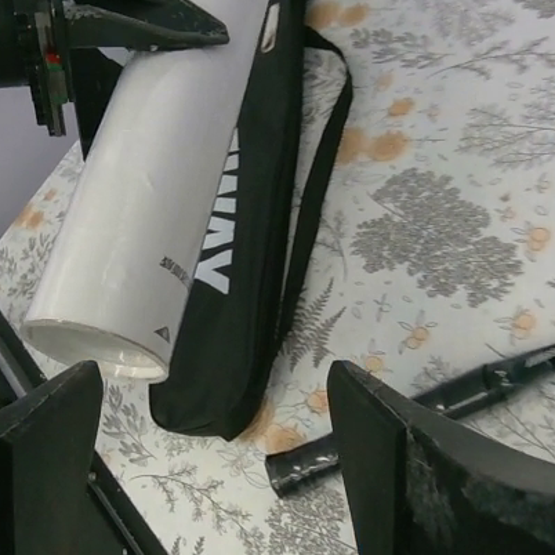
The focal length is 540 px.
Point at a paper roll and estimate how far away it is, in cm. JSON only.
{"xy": [108, 304], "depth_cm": 21.4}
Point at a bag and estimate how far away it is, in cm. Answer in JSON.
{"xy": [246, 280], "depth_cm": 44.3}
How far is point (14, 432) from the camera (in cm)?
9.4
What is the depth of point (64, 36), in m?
0.245
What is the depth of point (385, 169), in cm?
42.4
